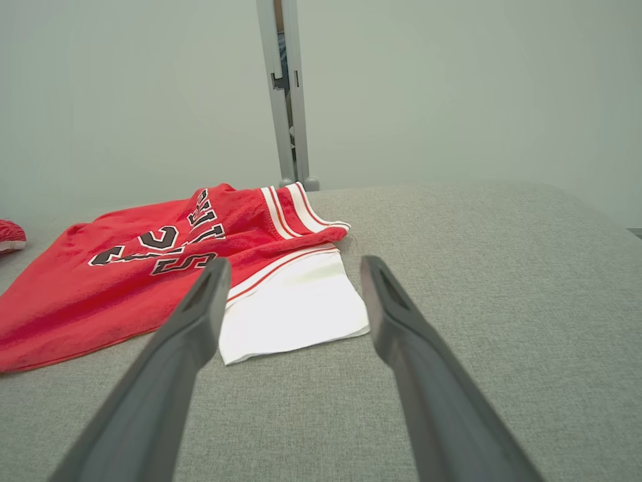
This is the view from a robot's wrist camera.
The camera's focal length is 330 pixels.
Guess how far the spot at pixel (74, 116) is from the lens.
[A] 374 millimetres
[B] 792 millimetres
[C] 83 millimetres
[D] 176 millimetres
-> [B] 792 millimetres
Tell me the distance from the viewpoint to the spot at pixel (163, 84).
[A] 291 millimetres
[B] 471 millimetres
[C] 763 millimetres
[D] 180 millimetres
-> [C] 763 millimetres
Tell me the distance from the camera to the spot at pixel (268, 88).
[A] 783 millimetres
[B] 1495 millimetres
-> [A] 783 millimetres
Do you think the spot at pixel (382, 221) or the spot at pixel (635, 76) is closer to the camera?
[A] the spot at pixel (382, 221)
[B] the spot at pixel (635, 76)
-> [A] the spot at pixel (382, 221)
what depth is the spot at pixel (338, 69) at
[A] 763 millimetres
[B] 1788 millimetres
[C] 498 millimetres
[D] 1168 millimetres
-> [A] 763 millimetres
